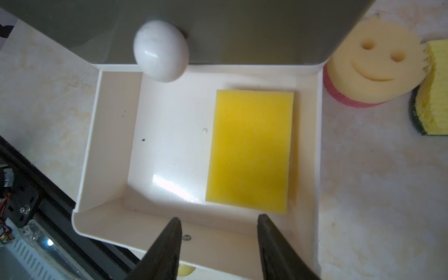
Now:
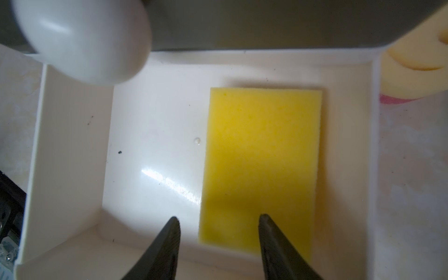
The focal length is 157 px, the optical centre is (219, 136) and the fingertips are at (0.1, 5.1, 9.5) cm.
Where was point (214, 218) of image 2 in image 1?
[217, 182]
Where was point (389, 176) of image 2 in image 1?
[360, 166]
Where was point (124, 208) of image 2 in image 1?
[144, 183]
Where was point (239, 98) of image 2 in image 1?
[237, 97]
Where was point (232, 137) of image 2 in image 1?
[231, 125]
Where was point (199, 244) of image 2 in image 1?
[206, 203]
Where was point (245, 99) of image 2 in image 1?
[241, 98]
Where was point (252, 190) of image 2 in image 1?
[245, 162]
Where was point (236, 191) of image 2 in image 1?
[234, 163]
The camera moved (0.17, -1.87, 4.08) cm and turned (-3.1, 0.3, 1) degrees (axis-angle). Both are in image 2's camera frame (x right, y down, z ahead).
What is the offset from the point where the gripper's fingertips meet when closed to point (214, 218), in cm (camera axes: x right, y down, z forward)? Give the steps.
Same point in image 1: (217, 182)
Lens distortion: small
Corrected for the turn = (217, 182) rotated by (3.1, -0.3, -1) degrees = (217, 173)
Disparity in y = 173 - 218 = -45 px
Pixels from centre = 173 - 136 = 37 px
Depth = (focal length · move down - pixels from centre · move ahead) / disparity = (157 · (-1.87) - 37 · 4.08) / (-45) = (-293.59 - 150.96) / (-45) = -444.55 / (-45) = 9.9 cm
Right of the camera ≈ -0.3 cm
Down from the camera ≈ 4.8 cm
From the fingertips = (right, down, depth) - fingertips = (-0.3, 4.8, 9.9) - (0.1, 5.1, 9.5) = (-0.4, -0.3, 0.4) cm
Between the fingers? yes
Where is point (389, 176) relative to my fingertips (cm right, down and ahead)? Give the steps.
Same point in image 1: (360, 166)
Lens distortion: small
Corrected for the turn = (360, 166) rotated by (3.1, -0.3, -1) degrees = (358, 155)
Disparity in x = 358 - 389 = -31 px
Pixels from centre = 358 - 219 = 139 px
Depth = (focal length · move right - pixels from centre · move ahead) / disparity = (157 · 0.17 - 139 · 4.08) / (-31) = (26.69 - 567.12) / (-31) = -540.43 / (-31) = 17.4 cm
Right of the camera ≈ 18.9 cm
Down from the camera ≈ 4.2 cm
From the fingertips = (right, down, depth) - fingertips = (18.9, 4.2, 17.4) - (0.1, 5.1, 9.5) = (18.8, -0.9, 7.9) cm
Between the fingers? no
